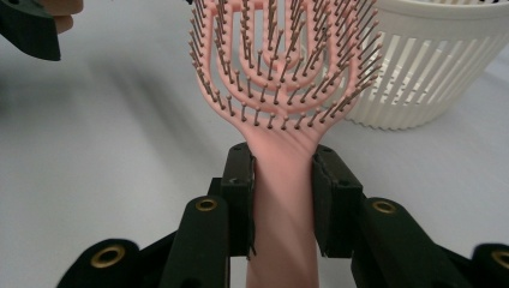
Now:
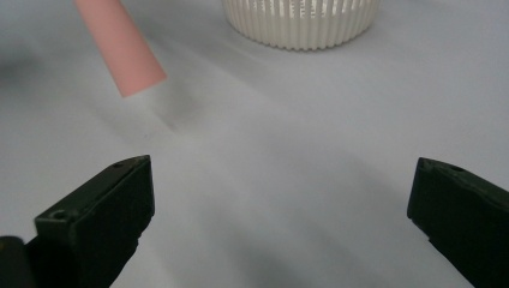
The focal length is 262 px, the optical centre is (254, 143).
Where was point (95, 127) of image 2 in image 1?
[152, 177]
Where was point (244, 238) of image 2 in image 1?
out of view
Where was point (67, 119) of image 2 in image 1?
[125, 160]
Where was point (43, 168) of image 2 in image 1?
[99, 215]
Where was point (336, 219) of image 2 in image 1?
out of view
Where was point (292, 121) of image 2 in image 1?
hidden
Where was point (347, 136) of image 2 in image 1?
hidden
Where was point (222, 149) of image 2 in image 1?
hidden
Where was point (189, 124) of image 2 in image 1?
hidden
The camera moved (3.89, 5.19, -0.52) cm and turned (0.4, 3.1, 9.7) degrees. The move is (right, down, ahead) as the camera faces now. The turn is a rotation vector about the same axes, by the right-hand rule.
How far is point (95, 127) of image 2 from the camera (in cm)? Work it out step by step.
Same point in image 1: (152, 177)
Lens distortion: small
Corrected for the turn = (152, 177) rotated by (-0.4, -3.1, -9.7) degrees = (143, 198)
Shift in y = 198 - 127 = 71 px
Pixels from centre = 198 - 143 = 55 px
Depth = (focal length * move down - pixels from centre * move ahead) / shift = (262 * 5.19 - 55 * (-0.52)) / 71 = (1359.78 - (-28.6)) / 71 = 1388.38 / 71 = 19.6 cm
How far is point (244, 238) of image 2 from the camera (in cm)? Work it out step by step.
Same point in image 1: out of view, so can't triangulate
Estimated depth ~ 13.5 cm
